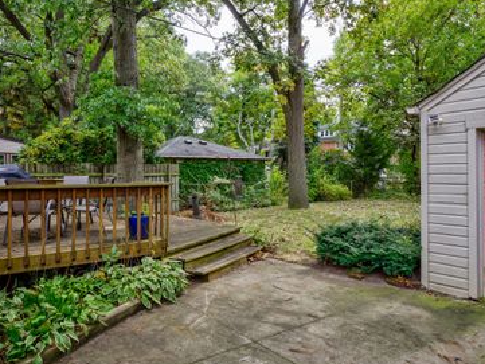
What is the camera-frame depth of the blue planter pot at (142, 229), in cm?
469.9
